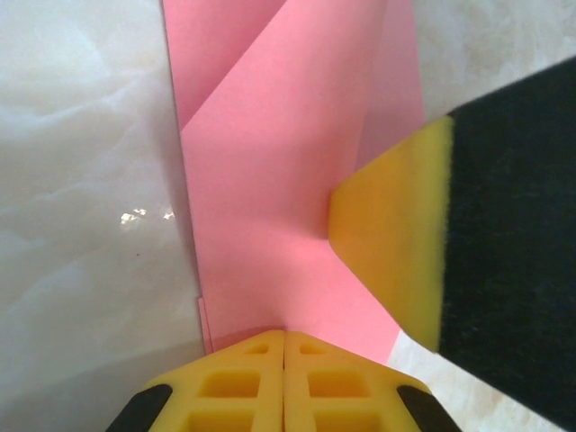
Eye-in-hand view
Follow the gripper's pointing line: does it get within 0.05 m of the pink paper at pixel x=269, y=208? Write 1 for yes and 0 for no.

1

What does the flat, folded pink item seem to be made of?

Paper or thin card

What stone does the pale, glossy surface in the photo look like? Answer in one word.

Marble

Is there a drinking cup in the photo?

No, there is no drinking cup in view.

